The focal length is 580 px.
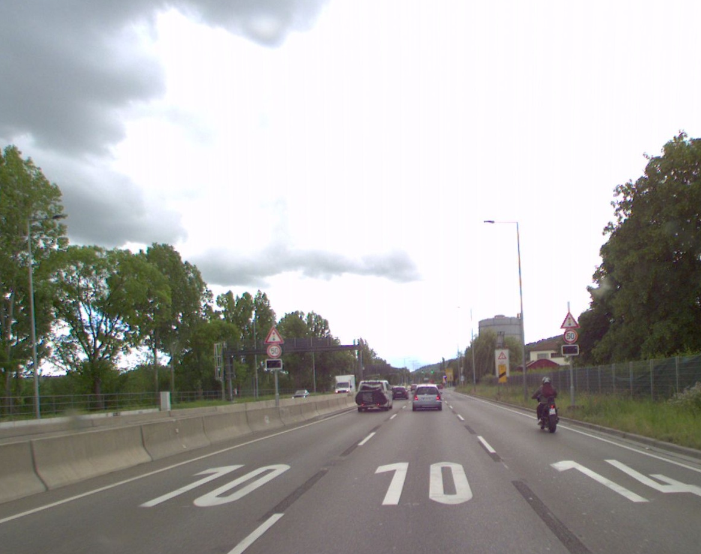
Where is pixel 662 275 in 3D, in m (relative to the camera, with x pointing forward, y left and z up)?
(28.44, -16.09, 0.15)

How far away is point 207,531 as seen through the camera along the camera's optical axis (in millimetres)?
5992

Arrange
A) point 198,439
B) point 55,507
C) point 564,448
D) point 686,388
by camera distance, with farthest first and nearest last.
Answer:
point 686,388
point 198,439
point 564,448
point 55,507

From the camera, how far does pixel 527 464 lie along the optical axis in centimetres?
996

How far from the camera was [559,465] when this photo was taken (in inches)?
382

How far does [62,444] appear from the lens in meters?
10.2

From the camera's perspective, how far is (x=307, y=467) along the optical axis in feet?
34.9

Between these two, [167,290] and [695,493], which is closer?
[695,493]

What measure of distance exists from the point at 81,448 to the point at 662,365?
19469mm

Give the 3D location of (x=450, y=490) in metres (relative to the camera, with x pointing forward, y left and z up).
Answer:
(7.70, -1.41, -2.96)

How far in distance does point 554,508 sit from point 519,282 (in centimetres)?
2977

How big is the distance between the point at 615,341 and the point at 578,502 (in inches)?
1103

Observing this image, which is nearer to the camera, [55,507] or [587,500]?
[587,500]

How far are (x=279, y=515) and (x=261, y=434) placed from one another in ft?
41.4

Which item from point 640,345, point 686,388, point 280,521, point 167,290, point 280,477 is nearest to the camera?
point 280,521

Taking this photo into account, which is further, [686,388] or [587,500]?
[686,388]

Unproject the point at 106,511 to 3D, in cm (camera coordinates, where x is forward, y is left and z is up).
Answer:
(736, 302, -292)

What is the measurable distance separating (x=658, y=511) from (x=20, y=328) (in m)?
43.0

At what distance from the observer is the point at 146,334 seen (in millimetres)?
64391

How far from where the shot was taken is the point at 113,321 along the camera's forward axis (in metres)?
55.3

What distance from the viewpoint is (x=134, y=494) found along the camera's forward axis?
863 cm

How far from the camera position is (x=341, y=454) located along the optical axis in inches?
487

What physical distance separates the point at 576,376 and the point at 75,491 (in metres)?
31.2
